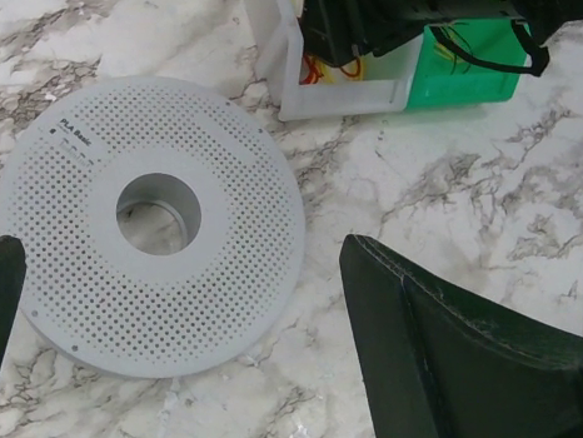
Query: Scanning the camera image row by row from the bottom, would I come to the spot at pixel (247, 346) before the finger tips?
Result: yes
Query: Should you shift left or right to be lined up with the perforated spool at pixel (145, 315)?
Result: left
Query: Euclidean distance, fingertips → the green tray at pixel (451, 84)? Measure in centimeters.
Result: 41.4 centimeters
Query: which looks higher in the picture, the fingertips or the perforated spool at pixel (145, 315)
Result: the fingertips
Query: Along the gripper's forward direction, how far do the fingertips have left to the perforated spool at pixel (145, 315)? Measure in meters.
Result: 0.063 meters
